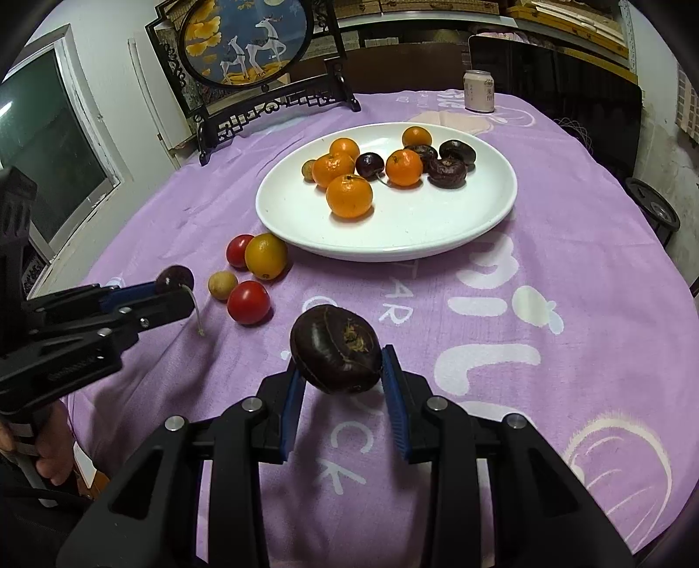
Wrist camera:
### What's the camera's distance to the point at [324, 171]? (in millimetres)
approximately 253 mm

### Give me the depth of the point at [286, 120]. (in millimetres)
approximately 563 mm

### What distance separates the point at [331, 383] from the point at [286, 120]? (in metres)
approximately 0.659 m

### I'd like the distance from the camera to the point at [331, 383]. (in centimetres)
approximately 9.4 cm

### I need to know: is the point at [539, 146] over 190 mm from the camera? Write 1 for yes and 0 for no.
1

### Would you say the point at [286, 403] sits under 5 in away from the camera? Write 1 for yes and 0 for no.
1

